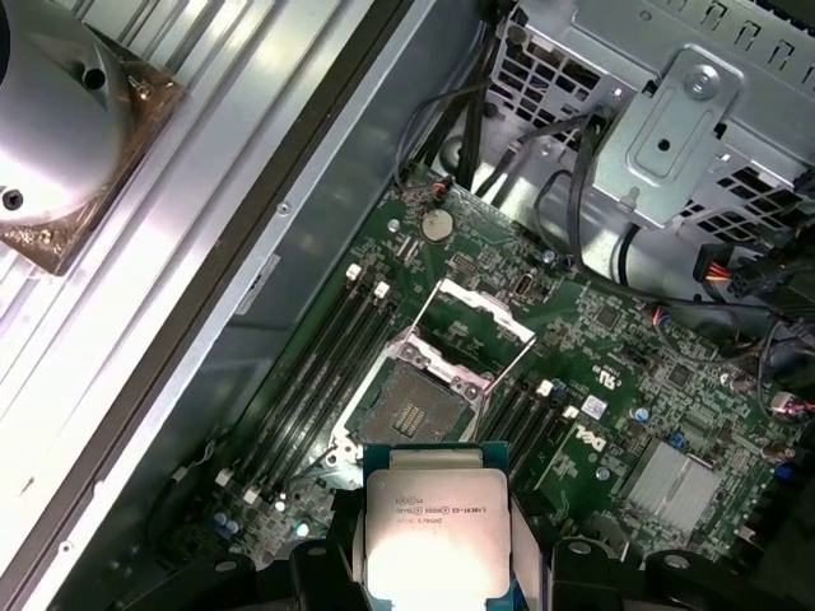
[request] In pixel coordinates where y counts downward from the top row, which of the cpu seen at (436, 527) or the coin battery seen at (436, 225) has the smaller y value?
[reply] the coin battery
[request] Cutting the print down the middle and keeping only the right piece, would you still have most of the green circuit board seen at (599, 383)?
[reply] yes
